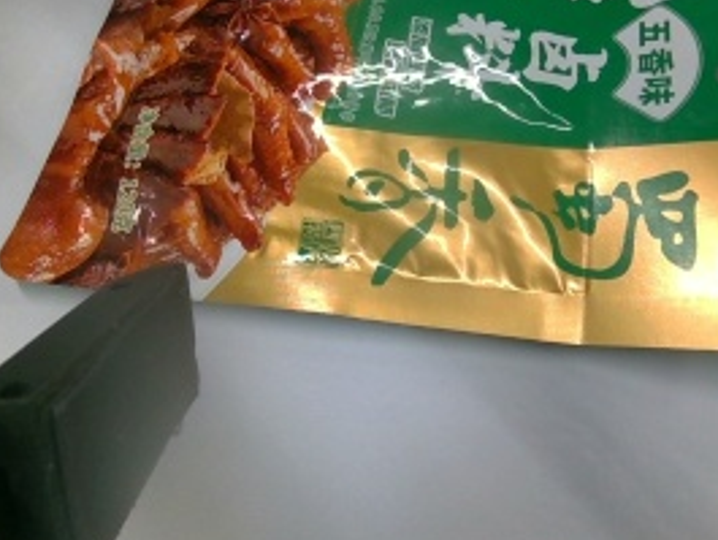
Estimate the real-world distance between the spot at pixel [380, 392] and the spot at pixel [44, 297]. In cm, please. Close to 11.4 centimetres.
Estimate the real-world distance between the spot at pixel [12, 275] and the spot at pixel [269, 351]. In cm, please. Close to 8.6 centimetres.
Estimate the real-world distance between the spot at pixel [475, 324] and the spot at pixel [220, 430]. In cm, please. Close to 7.5 centimetres.
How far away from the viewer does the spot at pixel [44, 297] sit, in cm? Roughly 19.5 centimetres.
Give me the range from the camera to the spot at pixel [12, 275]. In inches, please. The camera is 7.4 inches from the spot at pixel [12, 275].
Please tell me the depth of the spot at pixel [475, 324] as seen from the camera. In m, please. Depth: 0.156 metres.
